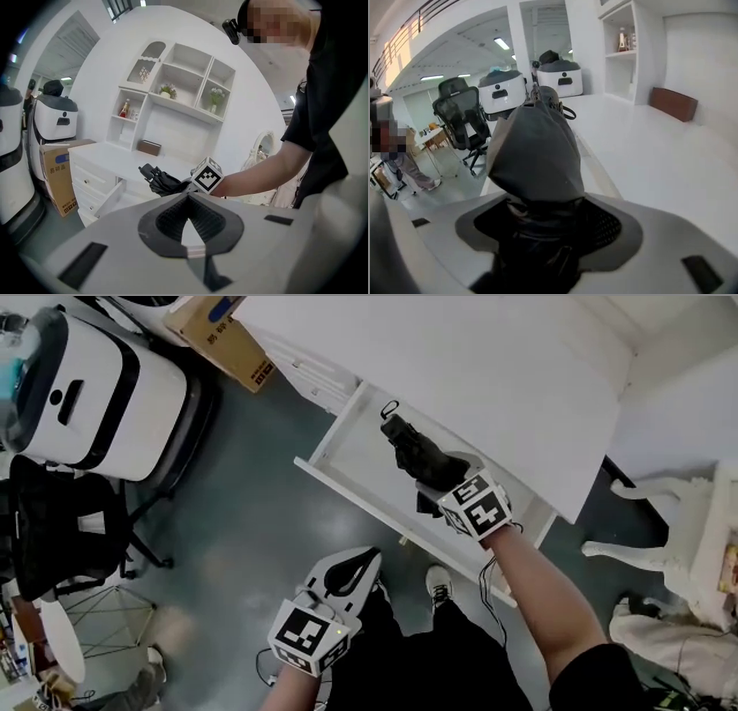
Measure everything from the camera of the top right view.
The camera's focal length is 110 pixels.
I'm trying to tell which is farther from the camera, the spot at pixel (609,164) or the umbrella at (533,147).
the spot at pixel (609,164)

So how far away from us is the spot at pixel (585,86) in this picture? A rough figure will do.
about 140 cm

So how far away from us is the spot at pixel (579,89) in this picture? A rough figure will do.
about 117 cm

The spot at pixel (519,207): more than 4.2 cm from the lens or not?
yes

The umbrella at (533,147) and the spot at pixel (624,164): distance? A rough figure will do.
about 18 cm

